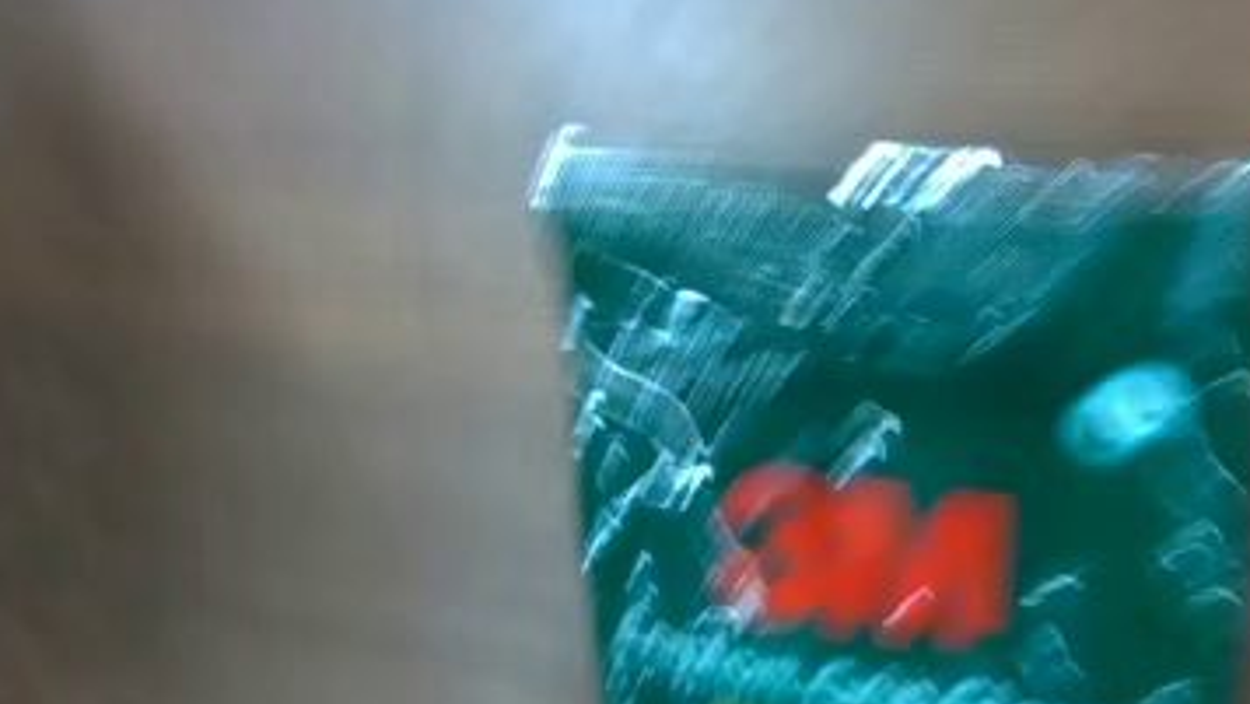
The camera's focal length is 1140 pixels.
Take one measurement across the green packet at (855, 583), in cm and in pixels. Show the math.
Physical size ≈ 13.7 cm
Edge pixels: (590, 577), (1248, 593)
Size in pixels = √((1248 − 590)² + (593 − 577)²) = 658 px
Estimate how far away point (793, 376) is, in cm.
22.5
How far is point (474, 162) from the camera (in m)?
0.260
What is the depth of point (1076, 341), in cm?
20.3
